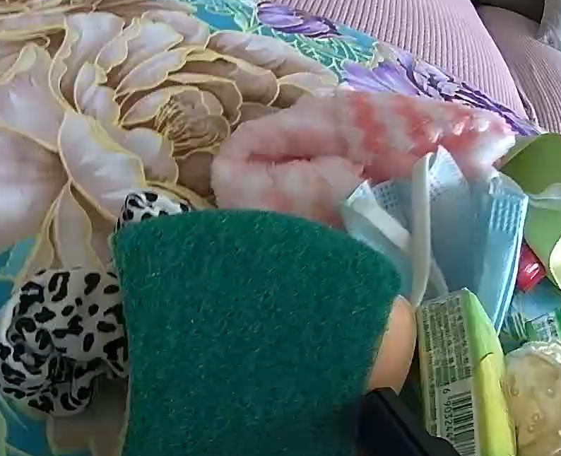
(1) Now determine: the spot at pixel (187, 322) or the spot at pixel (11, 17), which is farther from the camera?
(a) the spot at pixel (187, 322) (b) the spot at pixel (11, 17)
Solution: (b) the spot at pixel (11, 17)
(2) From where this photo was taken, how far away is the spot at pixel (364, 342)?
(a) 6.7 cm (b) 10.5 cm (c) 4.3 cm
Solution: (b) 10.5 cm
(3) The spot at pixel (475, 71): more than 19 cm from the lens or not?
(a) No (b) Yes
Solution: (b) Yes
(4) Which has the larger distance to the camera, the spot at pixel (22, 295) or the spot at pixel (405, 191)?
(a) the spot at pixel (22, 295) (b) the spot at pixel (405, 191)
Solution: (b) the spot at pixel (405, 191)
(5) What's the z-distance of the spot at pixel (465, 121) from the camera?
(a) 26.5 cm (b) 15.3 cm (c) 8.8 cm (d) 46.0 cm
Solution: (b) 15.3 cm
